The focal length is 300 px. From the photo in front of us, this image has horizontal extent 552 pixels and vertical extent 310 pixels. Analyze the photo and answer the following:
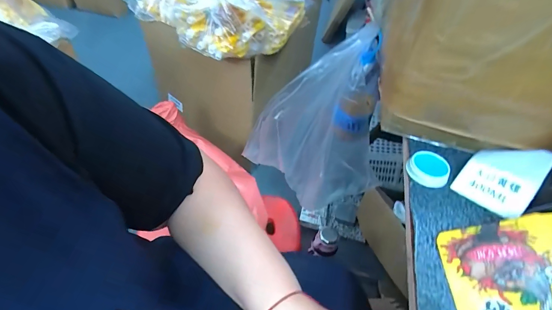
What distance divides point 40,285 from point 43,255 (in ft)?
0.06

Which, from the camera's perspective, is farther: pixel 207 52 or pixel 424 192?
pixel 207 52

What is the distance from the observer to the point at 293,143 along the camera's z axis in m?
0.90

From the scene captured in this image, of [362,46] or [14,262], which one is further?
[362,46]

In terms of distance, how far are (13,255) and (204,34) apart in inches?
31.89

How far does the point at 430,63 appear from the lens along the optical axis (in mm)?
448

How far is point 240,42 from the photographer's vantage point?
2.879 feet

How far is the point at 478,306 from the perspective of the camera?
0.33 metres

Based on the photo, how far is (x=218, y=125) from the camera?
1.33 m

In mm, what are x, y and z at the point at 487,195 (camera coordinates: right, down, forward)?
(313, 59, 437)

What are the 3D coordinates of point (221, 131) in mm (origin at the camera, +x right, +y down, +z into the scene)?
(-245, -105, 1339)

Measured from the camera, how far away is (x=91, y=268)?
8.52 inches

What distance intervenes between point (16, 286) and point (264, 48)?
87.1cm

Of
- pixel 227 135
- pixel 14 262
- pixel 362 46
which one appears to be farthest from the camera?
pixel 227 135

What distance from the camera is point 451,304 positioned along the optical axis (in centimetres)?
33.8

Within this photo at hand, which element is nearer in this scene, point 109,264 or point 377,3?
point 109,264

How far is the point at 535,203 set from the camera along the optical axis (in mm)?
408

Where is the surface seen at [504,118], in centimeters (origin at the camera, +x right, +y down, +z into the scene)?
(34.0, -5.4, 43.9)

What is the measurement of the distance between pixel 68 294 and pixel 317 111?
0.68 m

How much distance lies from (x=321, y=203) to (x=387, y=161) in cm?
42.4

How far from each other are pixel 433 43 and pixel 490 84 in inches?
3.84

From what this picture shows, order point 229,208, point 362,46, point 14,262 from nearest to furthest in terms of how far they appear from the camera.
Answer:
1. point 14,262
2. point 229,208
3. point 362,46

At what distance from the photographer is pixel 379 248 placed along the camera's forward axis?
1.08m
